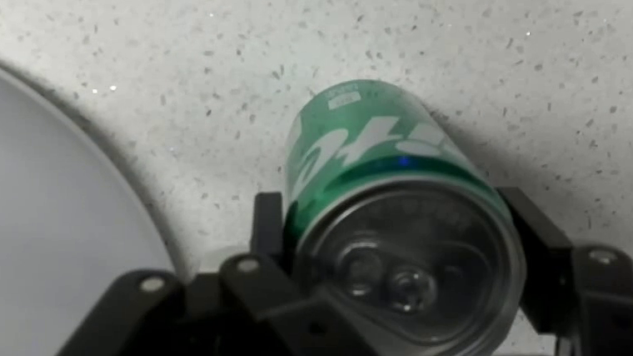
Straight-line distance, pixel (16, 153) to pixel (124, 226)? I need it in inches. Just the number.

1.9

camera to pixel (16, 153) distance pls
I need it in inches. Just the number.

8.9

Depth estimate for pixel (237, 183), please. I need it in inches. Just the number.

9.5

